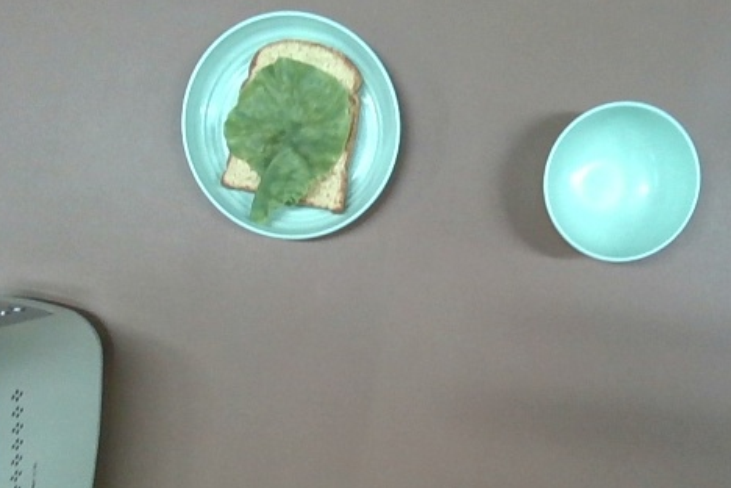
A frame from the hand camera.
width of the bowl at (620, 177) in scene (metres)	0.132
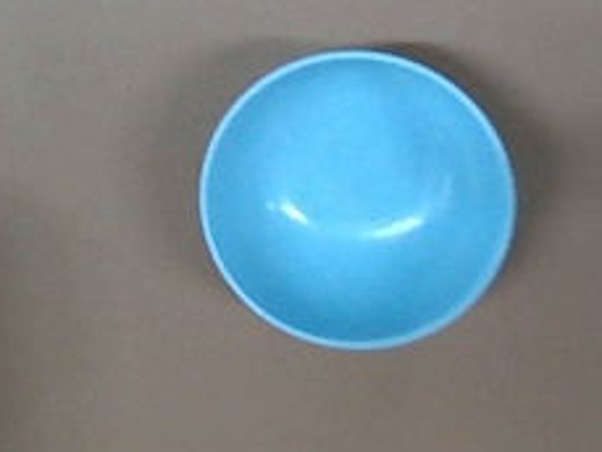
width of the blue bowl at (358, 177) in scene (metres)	0.134
